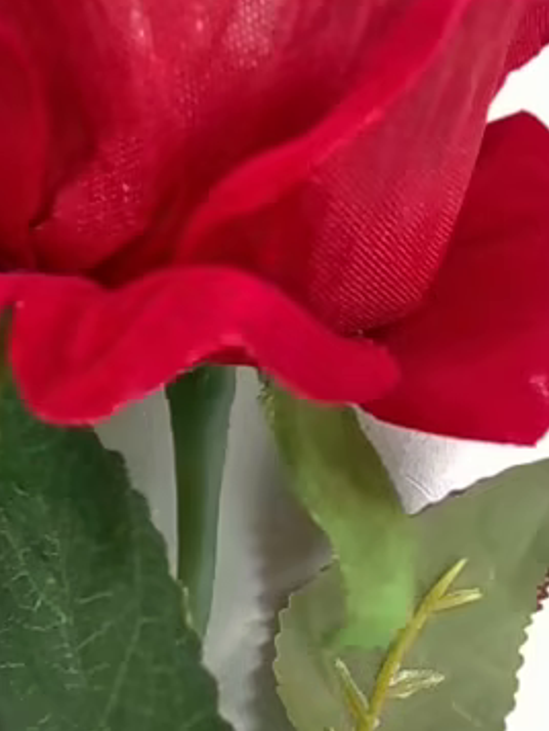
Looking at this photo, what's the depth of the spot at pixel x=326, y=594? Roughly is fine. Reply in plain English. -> It's roughly 97mm from the lens.
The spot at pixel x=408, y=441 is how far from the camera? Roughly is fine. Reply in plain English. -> Roughly 105mm from the viewpoint.
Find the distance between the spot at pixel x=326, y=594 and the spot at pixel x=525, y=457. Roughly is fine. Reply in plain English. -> About 32mm.
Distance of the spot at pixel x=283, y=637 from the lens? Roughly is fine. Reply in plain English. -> Around 97mm.
